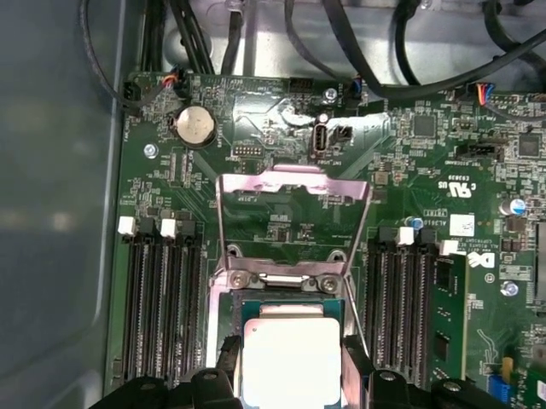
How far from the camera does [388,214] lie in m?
0.181

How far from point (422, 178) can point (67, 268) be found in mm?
178

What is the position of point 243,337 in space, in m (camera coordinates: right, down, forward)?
(-0.012, 0.057, 0.148)

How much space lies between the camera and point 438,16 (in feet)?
0.656

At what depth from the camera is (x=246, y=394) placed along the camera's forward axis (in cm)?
14.7

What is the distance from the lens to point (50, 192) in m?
0.129

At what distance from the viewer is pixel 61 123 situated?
0.133 metres

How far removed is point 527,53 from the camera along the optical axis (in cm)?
17.7

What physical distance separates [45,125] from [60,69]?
24 millimetres

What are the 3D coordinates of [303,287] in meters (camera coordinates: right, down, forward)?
(0.015, 0.039, 0.167)

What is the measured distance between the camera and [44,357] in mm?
131

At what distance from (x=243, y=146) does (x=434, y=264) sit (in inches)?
4.58

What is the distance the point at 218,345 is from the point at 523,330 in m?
0.163

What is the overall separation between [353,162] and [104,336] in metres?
0.161

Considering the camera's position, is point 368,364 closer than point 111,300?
Yes

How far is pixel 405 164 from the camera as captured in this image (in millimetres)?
183

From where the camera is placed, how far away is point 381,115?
0.184 m

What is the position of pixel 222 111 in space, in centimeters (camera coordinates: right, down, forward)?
(-2.7, -5.3, 18.3)

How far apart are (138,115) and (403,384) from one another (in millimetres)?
173

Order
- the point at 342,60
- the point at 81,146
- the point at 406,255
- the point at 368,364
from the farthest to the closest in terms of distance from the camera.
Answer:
the point at 342,60 → the point at 406,255 → the point at 81,146 → the point at 368,364

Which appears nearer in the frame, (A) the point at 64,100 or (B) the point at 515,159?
(A) the point at 64,100

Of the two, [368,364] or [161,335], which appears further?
[161,335]

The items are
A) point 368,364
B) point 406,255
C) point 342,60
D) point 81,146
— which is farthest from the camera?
point 342,60
